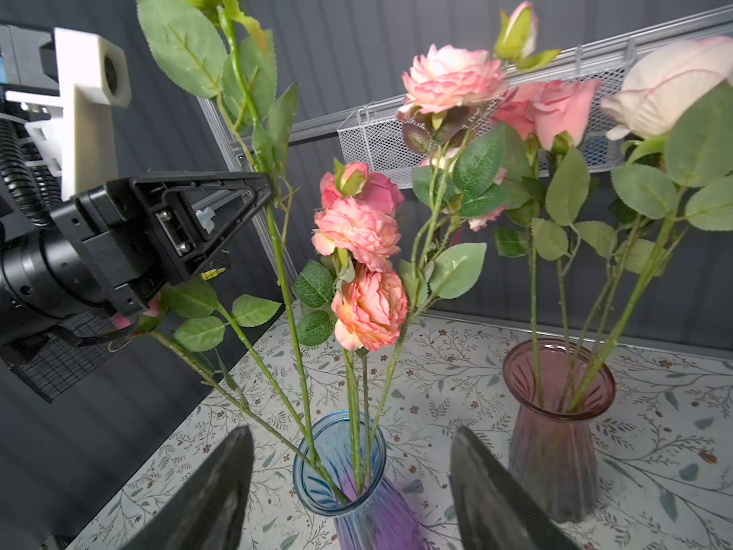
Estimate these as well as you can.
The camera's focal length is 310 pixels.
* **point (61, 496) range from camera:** 23in
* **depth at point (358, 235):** 9in
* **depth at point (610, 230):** 13in
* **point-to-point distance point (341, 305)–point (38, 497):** 30in
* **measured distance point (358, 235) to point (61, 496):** 32in
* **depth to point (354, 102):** 24in
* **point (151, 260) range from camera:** 7in
